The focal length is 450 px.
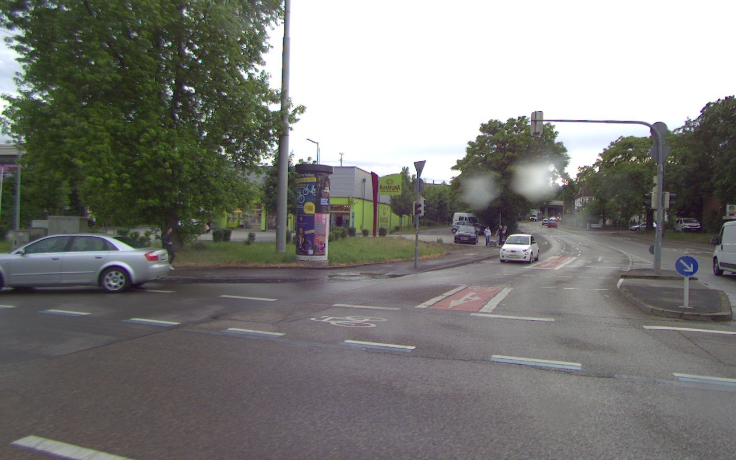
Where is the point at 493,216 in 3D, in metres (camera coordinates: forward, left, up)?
(51.64, -14.82, 1.53)

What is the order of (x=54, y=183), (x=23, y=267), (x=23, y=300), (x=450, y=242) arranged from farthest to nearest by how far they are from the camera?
(x=450, y=242), (x=54, y=183), (x=23, y=267), (x=23, y=300)

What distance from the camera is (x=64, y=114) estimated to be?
14.7m

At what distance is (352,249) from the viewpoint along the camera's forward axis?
21103mm

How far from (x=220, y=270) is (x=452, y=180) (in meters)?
40.7

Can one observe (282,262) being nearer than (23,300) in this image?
No

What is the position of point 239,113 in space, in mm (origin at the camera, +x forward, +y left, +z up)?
(18113, 5104, 4461)

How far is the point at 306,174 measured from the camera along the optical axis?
1867cm

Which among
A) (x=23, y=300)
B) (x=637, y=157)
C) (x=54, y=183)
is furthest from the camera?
(x=637, y=157)

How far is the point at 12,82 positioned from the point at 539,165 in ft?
173

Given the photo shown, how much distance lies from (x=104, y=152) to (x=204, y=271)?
4.85m

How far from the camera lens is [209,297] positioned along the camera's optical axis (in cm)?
954

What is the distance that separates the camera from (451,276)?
15.2m

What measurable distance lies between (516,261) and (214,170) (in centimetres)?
1584

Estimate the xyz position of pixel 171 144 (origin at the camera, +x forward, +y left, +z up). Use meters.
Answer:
(15.71, 6.68, 2.82)

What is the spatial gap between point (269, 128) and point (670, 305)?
59.9ft

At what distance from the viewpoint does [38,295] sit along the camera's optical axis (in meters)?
9.16

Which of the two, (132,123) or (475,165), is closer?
(132,123)

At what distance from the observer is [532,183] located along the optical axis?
51.5 meters

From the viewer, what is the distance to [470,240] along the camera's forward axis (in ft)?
118

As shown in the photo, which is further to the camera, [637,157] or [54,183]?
[637,157]

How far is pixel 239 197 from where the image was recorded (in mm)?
21237

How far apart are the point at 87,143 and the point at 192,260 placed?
5084mm
